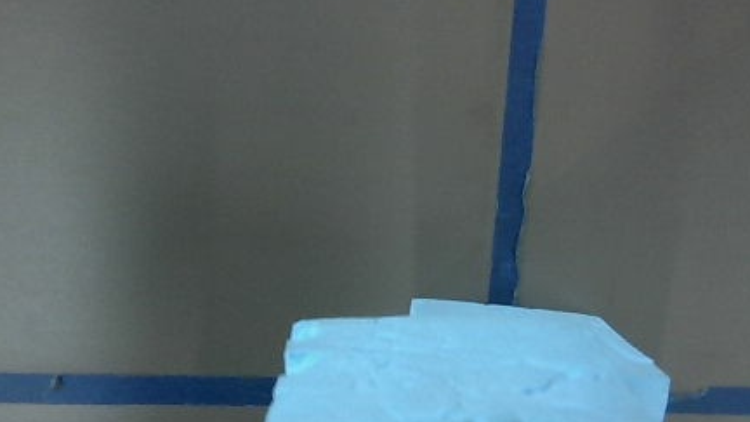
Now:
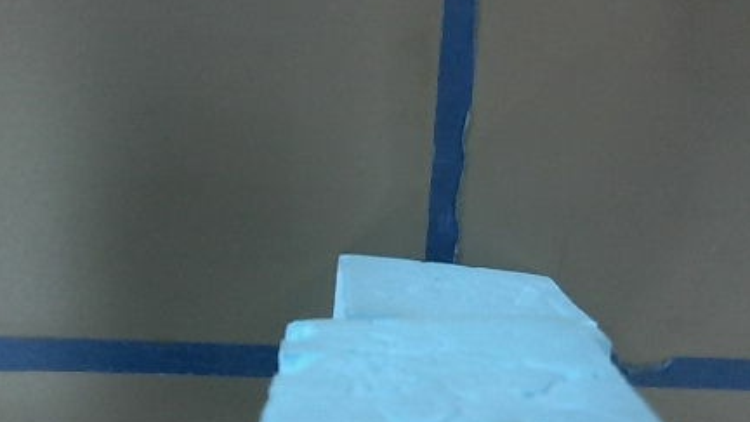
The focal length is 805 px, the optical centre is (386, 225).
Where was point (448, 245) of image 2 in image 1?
[508, 289]
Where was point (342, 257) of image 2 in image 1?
[414, 301]
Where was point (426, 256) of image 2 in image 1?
[488, 299]
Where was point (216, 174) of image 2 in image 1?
[304, 228]
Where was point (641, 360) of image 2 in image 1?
[681, 389]
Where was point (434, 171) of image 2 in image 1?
[498, 223]
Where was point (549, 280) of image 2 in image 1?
[599, 319]
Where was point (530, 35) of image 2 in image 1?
[583, 104]
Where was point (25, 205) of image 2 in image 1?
[135, 256]
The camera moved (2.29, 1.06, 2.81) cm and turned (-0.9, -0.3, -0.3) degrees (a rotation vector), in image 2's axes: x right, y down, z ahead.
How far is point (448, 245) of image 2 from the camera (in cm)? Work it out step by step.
In image 1: (508, 289)
Lens distortion: small
Without the rotation = (508, 289) rotated by (0.9, 0.3, 0.3) degrees = (512, 277)
Shift in x = 512 − 448 = 64 px
Pixels from centre = 512 − 386 = 126 px
Depth = (focal length × move right − pixels from centre × move ahead) ÷ shift = (805 × 2.29 − 126 × 2.81) ÷ 64 = (1843.45 − 354.06) ÷ 64 = 1489.39 ÷ 64 = 23.3 cm
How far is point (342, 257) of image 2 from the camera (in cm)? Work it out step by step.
In image 1: (414, 301)
Lens distortion: small
Without the rotation = (414, 301) rotated by (0.9, 0.3, 0.3) degrees = (418, 288)
Shift in x = 418 − 342 = 76 px
Pixels from centre = 418 − 386 = 32 px
Depth = (focal length × move right − pixels from centre × move ahead) ÷ shift = (805 × 2.29 − 32 × 2.81) ÷ 76 = (1843.45 − 89.92) ÷ 76 = 1753.53 ÷ 76 = 23.1 cm
